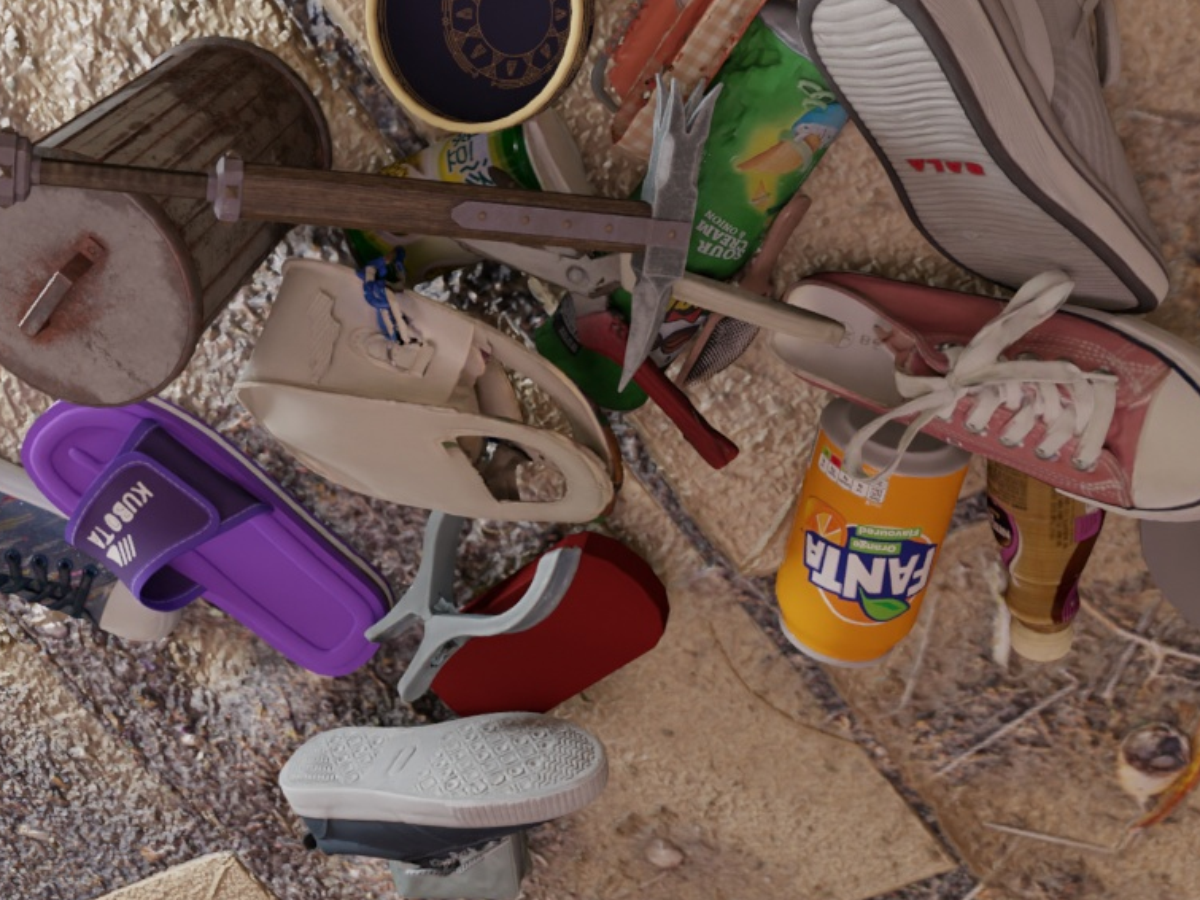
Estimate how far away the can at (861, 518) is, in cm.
79.7
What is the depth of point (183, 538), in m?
0.888
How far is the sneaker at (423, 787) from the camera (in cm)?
93.4
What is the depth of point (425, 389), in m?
0.731
